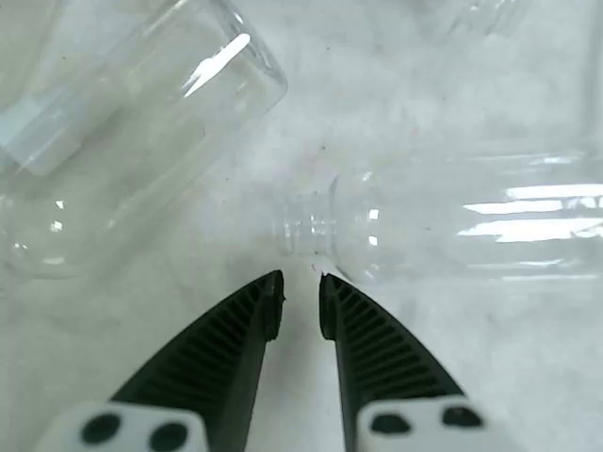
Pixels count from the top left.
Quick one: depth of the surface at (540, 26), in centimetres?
15.6 centimetres.
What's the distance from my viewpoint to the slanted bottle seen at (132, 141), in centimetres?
16.0 centimetres.
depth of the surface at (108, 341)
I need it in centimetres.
15.8 centimetres.
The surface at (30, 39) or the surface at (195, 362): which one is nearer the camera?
The surface at (195, 362).
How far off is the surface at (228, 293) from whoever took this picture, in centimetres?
15.8 centimetres.
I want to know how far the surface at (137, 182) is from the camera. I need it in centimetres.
15.8 centimetres.
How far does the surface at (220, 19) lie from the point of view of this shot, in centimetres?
16.3 centimetres.
